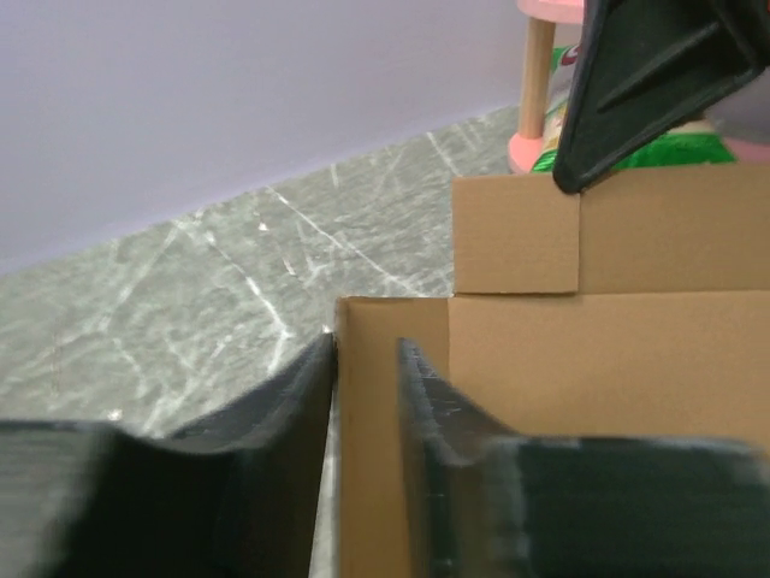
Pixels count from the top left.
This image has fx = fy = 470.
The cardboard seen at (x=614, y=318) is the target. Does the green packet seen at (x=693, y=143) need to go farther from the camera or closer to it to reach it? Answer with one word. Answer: closer
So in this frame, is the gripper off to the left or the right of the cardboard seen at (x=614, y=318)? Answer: left
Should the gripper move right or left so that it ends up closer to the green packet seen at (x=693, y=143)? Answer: right
